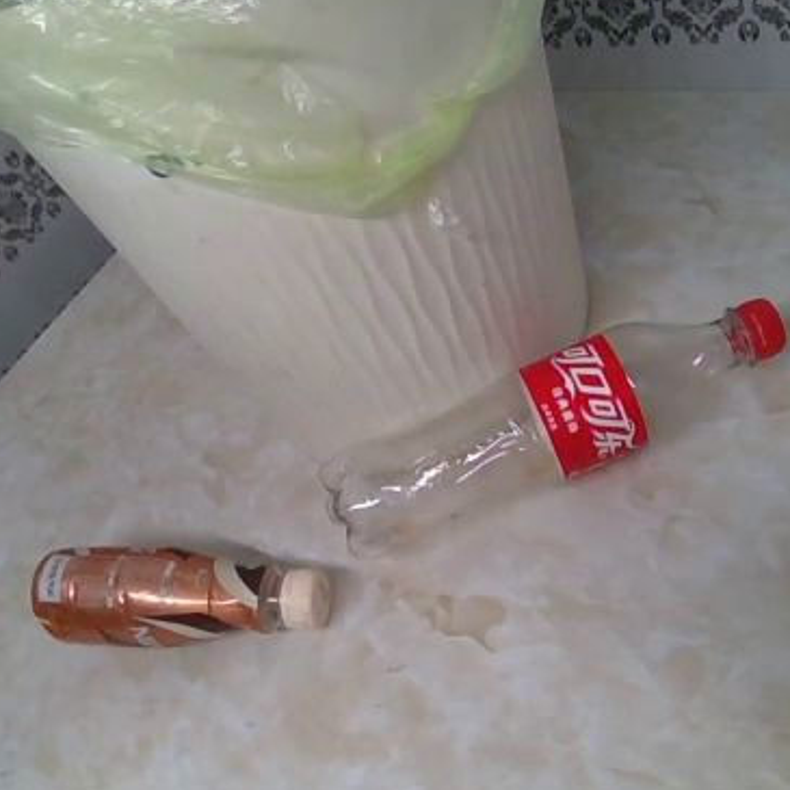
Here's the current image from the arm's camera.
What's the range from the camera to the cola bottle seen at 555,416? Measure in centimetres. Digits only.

41.4

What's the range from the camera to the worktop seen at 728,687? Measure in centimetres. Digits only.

36.4

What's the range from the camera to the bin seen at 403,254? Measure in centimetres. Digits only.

36.3

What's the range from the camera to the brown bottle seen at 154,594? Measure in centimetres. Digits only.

45.2

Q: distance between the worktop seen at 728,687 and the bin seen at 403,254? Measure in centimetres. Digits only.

23.2

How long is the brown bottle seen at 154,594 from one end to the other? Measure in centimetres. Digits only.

16.9

